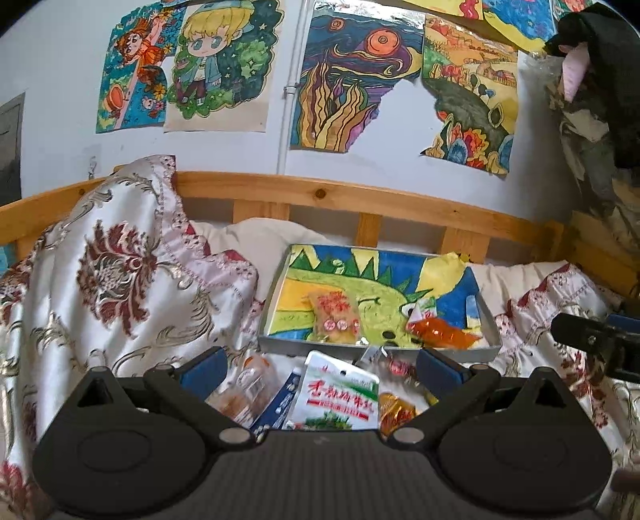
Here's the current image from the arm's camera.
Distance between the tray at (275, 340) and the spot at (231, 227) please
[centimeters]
27.0 centimeters

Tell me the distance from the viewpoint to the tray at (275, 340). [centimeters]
38.4 centimeters

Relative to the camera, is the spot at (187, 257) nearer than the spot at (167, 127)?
Yes

